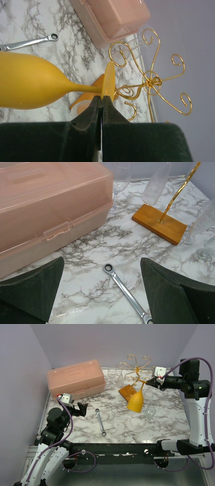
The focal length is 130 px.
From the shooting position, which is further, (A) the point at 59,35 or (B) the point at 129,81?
(B) the point at 129,81

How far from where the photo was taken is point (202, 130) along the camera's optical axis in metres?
0.536

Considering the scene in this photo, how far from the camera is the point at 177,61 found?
588 millimetres

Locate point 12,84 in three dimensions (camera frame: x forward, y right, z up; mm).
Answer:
(151, -111, -3)

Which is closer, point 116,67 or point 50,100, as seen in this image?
point 50,100

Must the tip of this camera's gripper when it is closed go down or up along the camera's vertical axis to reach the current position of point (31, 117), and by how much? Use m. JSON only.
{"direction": "down", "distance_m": 0.100}

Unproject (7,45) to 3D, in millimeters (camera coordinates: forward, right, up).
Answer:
(448, -347, 124)

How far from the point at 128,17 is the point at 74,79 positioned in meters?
0.314

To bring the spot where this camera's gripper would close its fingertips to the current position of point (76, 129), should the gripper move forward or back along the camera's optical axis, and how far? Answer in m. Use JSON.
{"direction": "back", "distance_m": 0.108}

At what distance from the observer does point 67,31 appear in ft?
1.886

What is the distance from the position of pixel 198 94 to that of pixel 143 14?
38.9 centimetres

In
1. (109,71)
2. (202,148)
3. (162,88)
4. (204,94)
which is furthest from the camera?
(162,88)

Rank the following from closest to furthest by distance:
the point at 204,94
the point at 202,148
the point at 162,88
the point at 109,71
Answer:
1. the point at 109,71
2. the point at 204,94
3. the point at 202,148
4. the point at 162,88

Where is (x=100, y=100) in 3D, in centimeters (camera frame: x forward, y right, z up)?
(12.5, -0.7, -1.8)

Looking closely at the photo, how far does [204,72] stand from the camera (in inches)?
19.75

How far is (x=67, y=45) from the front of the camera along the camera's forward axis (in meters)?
0.562

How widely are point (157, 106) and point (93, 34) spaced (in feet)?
1.646

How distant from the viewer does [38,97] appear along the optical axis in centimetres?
16.2

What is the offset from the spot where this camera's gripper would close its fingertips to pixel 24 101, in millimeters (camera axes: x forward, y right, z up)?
(11, -97, -5)

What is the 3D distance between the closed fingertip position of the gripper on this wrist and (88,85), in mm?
428

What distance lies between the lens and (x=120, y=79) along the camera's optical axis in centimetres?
66.0

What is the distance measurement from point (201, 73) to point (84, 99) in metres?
0.471

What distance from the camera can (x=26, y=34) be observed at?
492mm

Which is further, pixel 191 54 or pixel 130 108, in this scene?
pixel 130 108

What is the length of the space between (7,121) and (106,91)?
1.396 ft

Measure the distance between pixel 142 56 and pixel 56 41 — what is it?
0.466 meters

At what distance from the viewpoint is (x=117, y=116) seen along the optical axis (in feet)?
0.286
